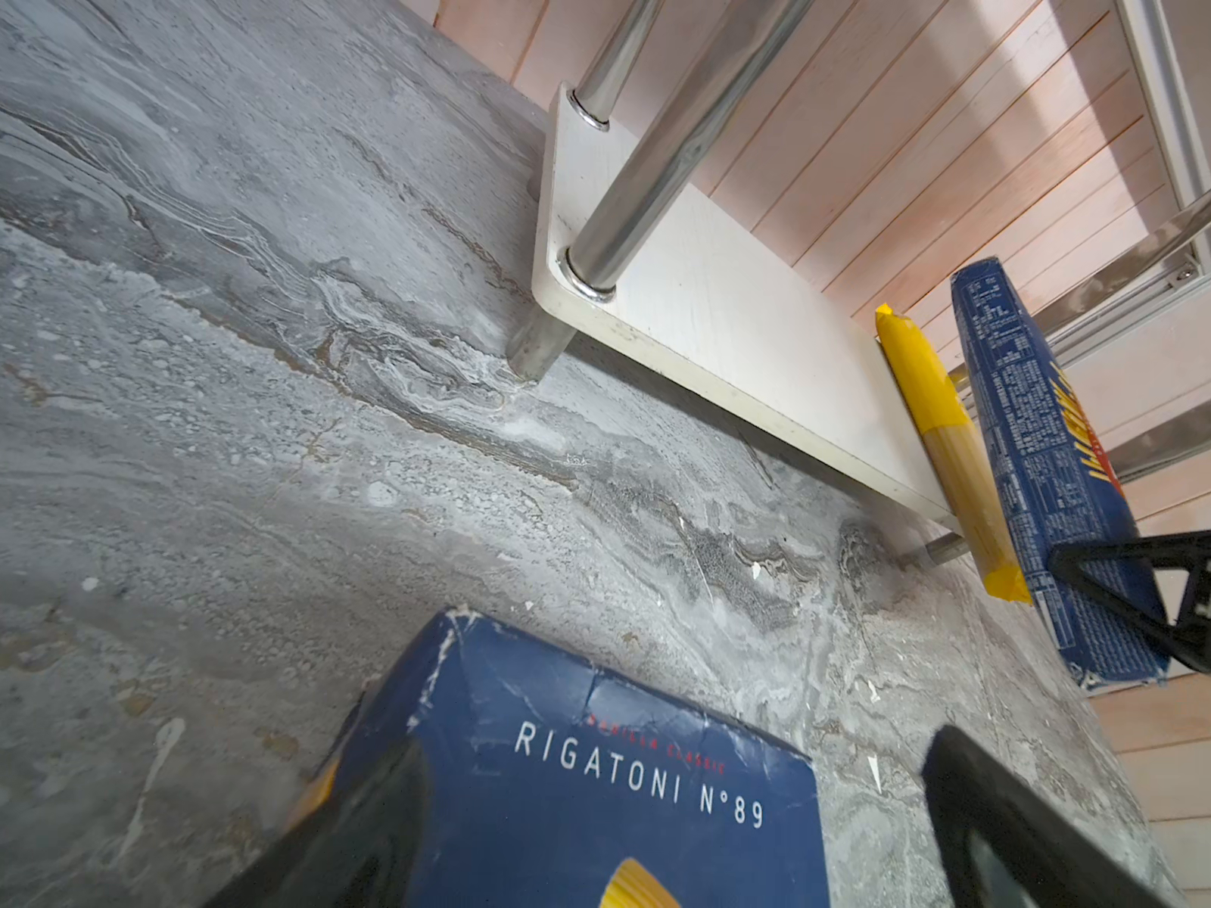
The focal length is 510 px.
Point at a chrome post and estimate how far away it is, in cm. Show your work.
Position in the image: (672, 127)
Edges: (658, 114), (708, 149)
Apparent span = sqrt((708 - 658)^2 + (149 - 114)^2) = 61 px
Real span ≈ 2.2 cm
Distance from the camera = focal length * real span / apparent span = 510 * 2.2 / 61 = 18.4 cm
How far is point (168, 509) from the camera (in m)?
0.153
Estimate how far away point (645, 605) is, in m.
0.254
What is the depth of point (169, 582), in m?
0.146
